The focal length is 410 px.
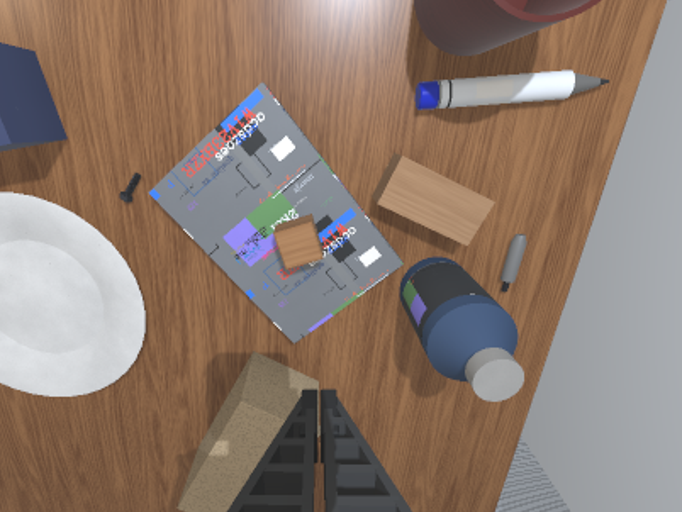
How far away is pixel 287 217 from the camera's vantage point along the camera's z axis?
1.062 feet

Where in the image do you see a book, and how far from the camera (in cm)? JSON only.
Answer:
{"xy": [263, 194], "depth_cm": 31.7}

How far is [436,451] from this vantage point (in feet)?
1.43

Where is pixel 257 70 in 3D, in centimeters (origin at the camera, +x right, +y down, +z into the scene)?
(-6.4, -13.5, 31.3)

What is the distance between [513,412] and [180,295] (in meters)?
0.36

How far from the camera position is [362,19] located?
0.31 meters

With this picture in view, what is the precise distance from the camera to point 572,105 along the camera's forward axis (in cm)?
33.8

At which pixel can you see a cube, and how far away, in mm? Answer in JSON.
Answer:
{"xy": [299, 241], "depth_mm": 299}

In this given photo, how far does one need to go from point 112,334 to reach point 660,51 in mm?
810

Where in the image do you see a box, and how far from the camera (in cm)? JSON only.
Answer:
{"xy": [241, 434], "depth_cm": 31.9}

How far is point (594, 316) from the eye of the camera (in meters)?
0.71

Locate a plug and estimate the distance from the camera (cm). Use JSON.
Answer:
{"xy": [513, 261], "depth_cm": 36.1}

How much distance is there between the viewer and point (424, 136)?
1.104 ft

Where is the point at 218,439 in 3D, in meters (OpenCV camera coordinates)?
(-0.104, 0.155, 0.320)

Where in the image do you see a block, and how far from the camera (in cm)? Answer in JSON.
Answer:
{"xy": [431, 199], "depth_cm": 31.8}

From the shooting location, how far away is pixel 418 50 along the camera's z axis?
318 millimetres

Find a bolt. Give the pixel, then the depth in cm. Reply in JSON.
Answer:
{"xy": [129, 189], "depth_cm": 32.4}

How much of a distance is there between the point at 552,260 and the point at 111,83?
1.273 ft

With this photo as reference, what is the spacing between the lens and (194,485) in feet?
1.09
